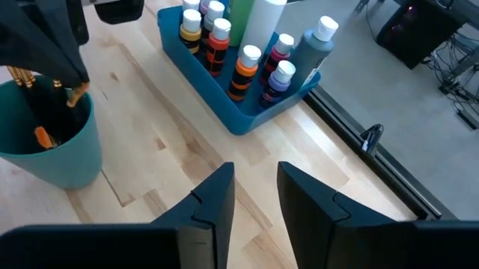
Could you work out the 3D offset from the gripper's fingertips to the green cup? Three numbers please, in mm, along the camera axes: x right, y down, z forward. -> [-171, 12, 116]
